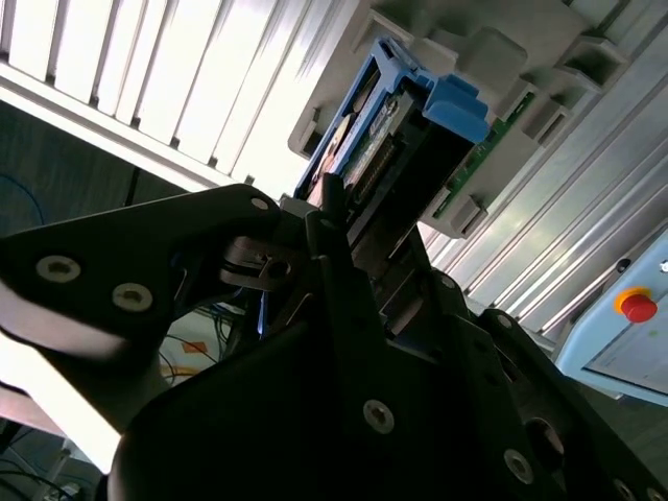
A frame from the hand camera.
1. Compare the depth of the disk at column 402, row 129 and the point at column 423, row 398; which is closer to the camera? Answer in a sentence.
In this photo, of the disk at column 402, row 129 and the point at column 423, row 398, the one closer to the camera is the point at column 423, row 398.
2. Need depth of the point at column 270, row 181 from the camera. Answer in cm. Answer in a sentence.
In this image, the depth of the point at column 270, row 181 is roughly 41.9 cm.
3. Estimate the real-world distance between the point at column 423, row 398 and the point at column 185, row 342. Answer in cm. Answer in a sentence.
The distance of the point at column 423, row 398 from the point at column 185, row 342 is about 156.1 cm.
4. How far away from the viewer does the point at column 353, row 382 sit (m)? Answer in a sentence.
Relative to the camera, the point at column 353, row 382 sits at a depth of 0.070 m.
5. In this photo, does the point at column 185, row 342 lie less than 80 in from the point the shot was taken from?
Yes.
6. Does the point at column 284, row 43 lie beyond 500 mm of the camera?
No.
